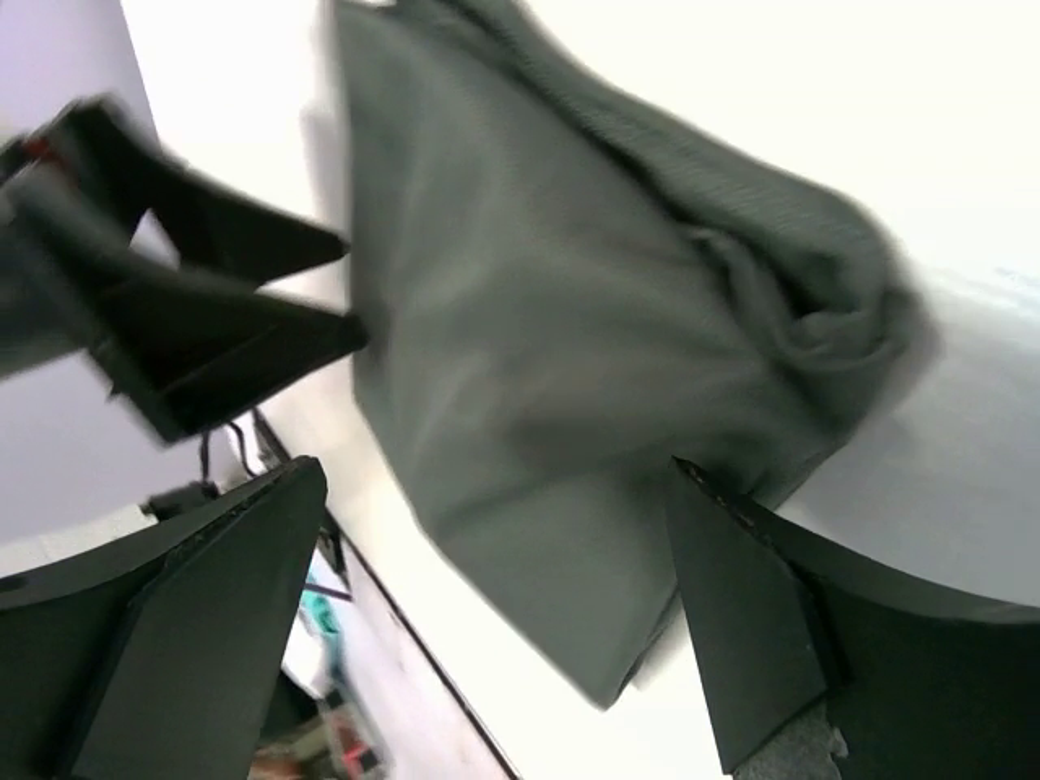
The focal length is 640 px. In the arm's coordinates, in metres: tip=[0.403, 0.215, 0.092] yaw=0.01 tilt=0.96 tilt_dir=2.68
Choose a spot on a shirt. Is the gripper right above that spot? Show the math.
Shirt: at (553, 374)
Spot straight below the gripper: (600, 424)
Gap right in the picture ≈ -0.016 m
Gap up in the picture ≈ 0.008 m
Picture right, in the arm's axes = (cos(yaw), sin(yaw)) = (cos(0.01), sin(0.01)) = (1.000, 0.010)
Picture up, in the arm's axes = (-sin(yaw), cos(yaw)) = (-0.010, 1.000)
Move = gap right × picture right + gap up × picture up = -0.016 × (1.000, 0.010) + 0.008 × (-0.010, 1.000) = (-0.016, 0.008) m
Goal = tip + move = (0.403, 0.215) + (-0.016, 0.008) = (0.387, 0.223) m
Length of the move = √((-0.016)² + 0.008²) = 0.018 m
Lined up (within 0.02 m)? 0.018 < 0.02, so yes
